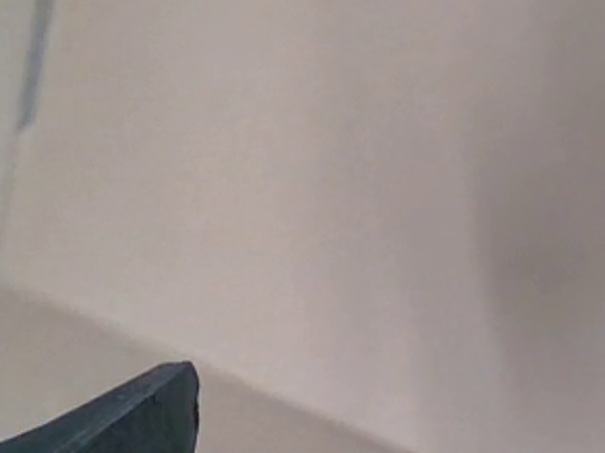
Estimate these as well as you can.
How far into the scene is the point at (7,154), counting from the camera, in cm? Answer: 35.8 cm
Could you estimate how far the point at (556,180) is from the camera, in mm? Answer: 238 mm
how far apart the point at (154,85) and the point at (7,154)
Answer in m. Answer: 0.077 m
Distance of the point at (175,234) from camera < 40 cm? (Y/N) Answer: Y
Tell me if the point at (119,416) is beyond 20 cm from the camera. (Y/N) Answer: N
